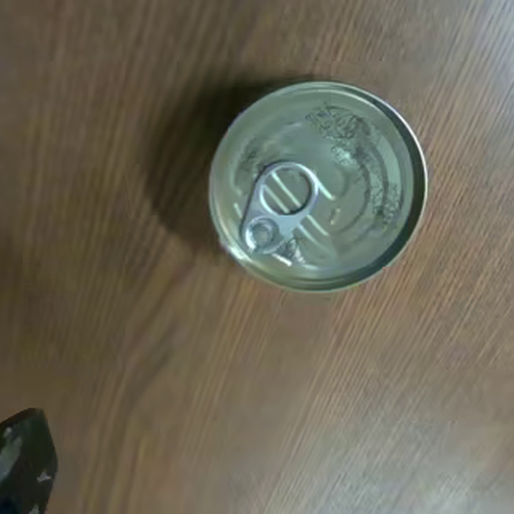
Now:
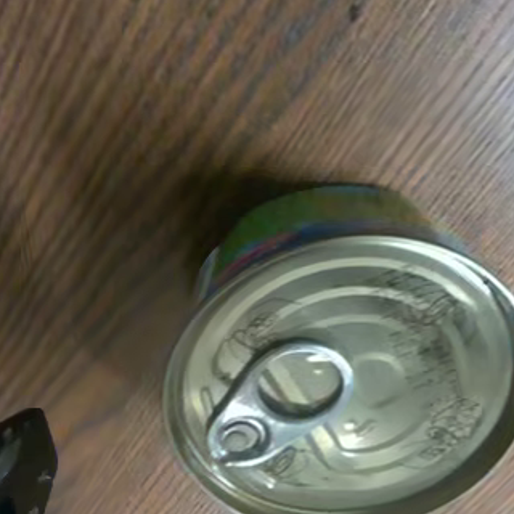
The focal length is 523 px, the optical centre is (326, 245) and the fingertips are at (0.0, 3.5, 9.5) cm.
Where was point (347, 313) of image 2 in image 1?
[301, 139]
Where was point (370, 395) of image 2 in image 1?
[331, 190]
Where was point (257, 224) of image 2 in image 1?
[243, 107]
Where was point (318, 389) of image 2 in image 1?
[299, 192]
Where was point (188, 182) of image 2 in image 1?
[201, 98]
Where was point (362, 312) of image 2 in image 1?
[309, 137]
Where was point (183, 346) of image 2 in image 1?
[213, 180]
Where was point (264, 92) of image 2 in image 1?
[232, 34]
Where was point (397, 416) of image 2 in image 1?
[351, 202]
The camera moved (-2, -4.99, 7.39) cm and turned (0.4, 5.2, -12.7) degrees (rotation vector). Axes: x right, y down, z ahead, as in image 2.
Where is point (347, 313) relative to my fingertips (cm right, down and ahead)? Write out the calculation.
Match in image 1: (301, 139)
Lens distortion: small
With the camera's turn undone = (301, 139) rotated by (-0.4, -5.2, 12.7) degrees = (277, 134)
Shift in y = 134 - 313 = -179 px
Pixels from centre = 134 - 245 = -111 px
Depth = (focal length * move down - pixels from centre * move ahead) / shift = (523 * (-4.99) - (-111) * 7.39) / (-179) = (-2609.77 - (-820.29)) / (-179) = -1789.48 / (-179) = 10.0 cm
Right of the camera = (x - centre x) * depth / focal length = (347 - 326) * 10.0 / 523 = 0.4 cm
Down from the camera = (y - centre y) * depth / focal length = (313 - 245) * 10.0 / 523 = 1.3 cm
Offset = (right, down, depth) - fingertips = (0.4, 1.3, 10.0) - (0.0, 3.5, 9.5) = (0.4, -2.2, 0.5) cm
Between the fingers? maybe
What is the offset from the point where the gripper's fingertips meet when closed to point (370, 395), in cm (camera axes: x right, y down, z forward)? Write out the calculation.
Match in image 1: (331, 190)
Lens distortion: small
With the camera's turn undone = (331, 190) rotated by (-0.4, -5.2, 12.7) degrees = (295, 191)
Shift in y = 191 - 395 = -204 px
Pixels from centre = 191 - 245 = -54 px
Depth = (focal length * move down - pixels from centre * move ahead) / shift = (523 * (-4.99) - (-54) * 7.39) / (-204) = (-2609.77 - (-399.06)) / (-204) = -2210.71 / (-204) = 10.8 cm
Right of the camera = (x - centre x) * depth / focal length = (370 - 326) * 10.8 / 523 = 0.9 cm
Down from the camera = (y - centre y) * depth / focal length = (395 - 245) * 10.8 / 523 = 3.1 cm
Offset = (right, down, depth) - fingertips = (0.9, 3.1, 10.8) - (0.0, 3.5, 9.5) = (0.9, -0.4, 1.3) cm
Between the fingers? maybe
